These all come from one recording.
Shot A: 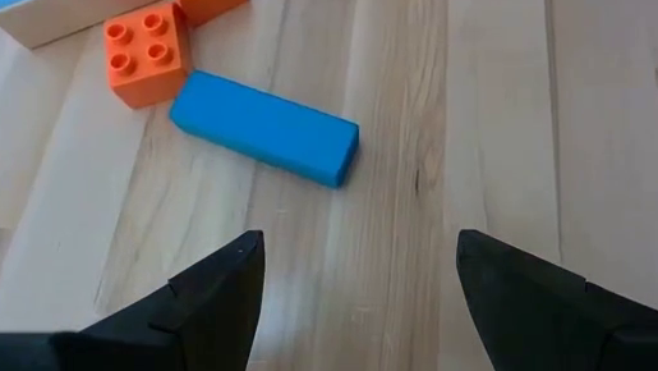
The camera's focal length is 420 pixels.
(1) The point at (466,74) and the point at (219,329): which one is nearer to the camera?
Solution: point at (219,329)
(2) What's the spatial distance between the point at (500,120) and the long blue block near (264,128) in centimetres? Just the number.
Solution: 9.7
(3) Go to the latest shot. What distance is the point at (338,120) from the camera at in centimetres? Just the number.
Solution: 16.1
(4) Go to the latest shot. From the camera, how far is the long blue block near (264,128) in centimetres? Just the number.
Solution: 16.2
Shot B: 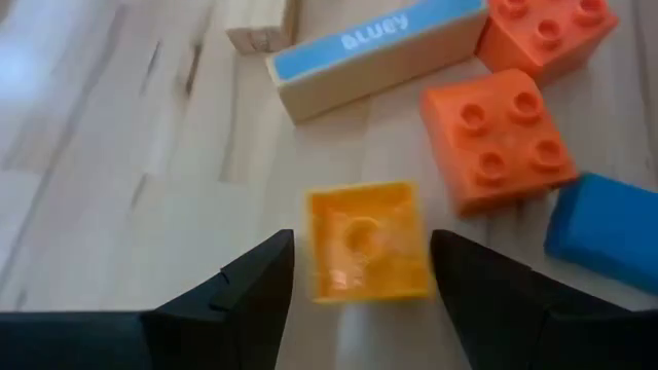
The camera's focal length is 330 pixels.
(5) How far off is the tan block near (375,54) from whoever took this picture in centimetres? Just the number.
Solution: 11.0
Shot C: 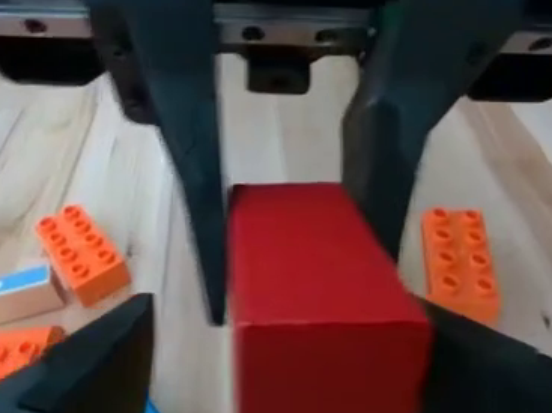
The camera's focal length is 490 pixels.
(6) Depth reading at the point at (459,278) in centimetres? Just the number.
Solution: 25.1
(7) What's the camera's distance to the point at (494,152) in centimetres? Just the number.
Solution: 35.4
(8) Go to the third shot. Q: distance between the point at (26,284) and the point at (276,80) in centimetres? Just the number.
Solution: 17.8
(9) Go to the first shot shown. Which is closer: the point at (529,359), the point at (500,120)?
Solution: point at (529,359)
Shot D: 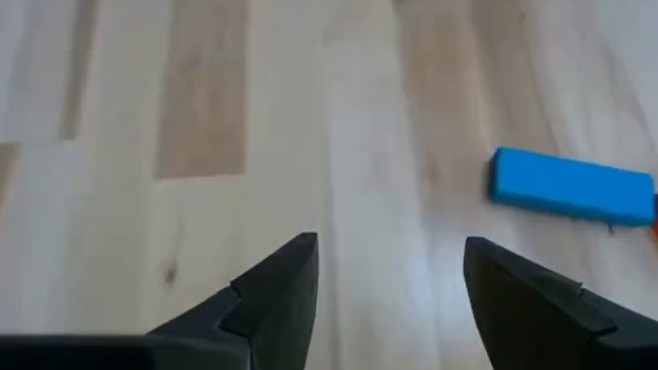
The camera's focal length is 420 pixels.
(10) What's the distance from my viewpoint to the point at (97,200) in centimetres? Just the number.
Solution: 21.6
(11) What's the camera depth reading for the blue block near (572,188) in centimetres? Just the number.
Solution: 19.0
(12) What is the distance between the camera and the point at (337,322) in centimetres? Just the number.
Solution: 19.0
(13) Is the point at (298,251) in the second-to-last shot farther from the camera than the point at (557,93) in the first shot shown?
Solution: No.
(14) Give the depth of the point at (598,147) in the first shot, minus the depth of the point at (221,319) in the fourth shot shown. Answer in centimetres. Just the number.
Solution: 10.3
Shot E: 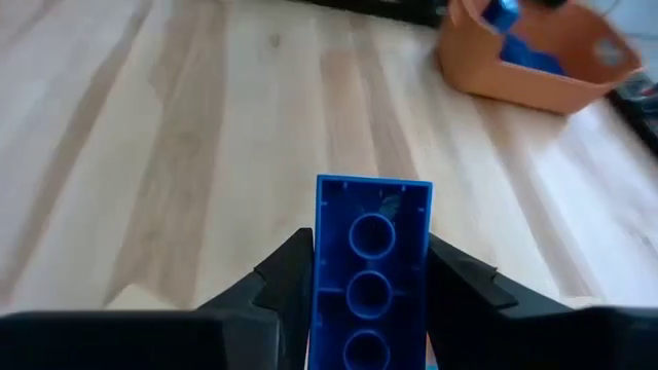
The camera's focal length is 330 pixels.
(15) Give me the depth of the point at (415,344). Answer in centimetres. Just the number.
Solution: 8.7
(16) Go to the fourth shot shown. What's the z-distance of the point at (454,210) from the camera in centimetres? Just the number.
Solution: 20.5
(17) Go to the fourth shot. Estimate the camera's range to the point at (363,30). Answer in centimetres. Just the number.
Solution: 24.6
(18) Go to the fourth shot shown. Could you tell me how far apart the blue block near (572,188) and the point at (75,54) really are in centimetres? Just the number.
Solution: 27.9
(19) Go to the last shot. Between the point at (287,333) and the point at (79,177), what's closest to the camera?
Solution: point at (287,333)
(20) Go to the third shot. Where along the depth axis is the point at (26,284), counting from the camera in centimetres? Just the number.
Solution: 24.7
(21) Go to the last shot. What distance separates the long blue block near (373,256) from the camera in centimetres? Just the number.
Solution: 8.7
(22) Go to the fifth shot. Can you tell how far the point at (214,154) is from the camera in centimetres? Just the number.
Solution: 25.4
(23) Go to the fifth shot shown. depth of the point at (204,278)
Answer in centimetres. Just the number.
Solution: 20.0
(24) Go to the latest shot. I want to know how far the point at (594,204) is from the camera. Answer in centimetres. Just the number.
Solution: 32.3
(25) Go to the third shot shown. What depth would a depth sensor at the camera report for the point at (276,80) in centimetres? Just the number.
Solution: 16.5
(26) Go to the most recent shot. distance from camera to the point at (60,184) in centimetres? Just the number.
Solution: 21.2
